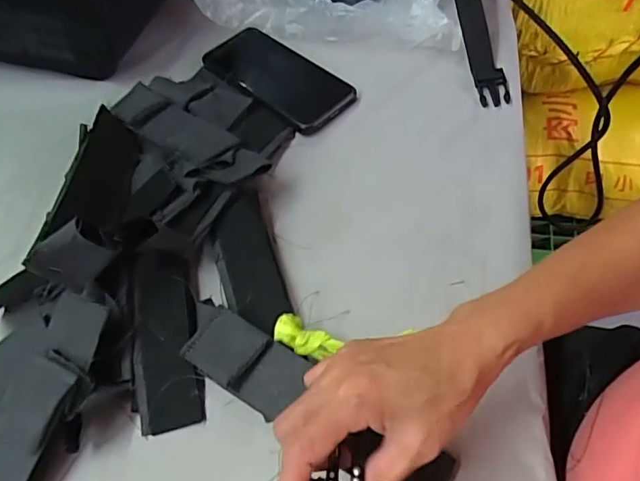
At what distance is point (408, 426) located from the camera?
0.271 metres

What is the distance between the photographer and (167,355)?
15.10 inches

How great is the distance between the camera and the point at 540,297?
30.8 centimetres

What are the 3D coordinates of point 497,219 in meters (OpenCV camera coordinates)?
(0.149, -0.018, 0.425)

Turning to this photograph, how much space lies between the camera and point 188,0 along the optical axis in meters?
0.572

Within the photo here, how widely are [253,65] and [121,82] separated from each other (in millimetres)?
147

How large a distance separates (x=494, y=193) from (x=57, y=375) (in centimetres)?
36.4

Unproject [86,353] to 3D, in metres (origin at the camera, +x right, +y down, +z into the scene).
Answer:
(-0.164, 0.079, 0.367)

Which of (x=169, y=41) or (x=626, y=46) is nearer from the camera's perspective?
(x=169, y=41)

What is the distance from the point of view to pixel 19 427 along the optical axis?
35.0 centimetres

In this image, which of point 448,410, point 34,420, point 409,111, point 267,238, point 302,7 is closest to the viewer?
point 448,410

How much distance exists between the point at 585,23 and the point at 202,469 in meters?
0.809

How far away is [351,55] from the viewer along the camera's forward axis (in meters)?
0.532

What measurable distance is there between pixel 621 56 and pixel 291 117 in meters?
0.621

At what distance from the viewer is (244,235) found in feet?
1.438

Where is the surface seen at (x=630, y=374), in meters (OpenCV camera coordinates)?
(0.226, 0.097, 0.368)

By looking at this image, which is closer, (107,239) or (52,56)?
(107,239)

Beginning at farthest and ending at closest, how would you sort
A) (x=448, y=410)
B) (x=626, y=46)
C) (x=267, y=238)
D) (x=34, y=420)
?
(x=626, y=46), (x=267, y=238), (x=34, y=420), (x=448, y=410)

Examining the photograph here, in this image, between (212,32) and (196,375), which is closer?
(196,375)

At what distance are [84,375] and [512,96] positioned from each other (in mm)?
440

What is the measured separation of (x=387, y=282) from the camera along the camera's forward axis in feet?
1.362

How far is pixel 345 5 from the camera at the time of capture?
1.744ft

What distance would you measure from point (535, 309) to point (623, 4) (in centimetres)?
69.3
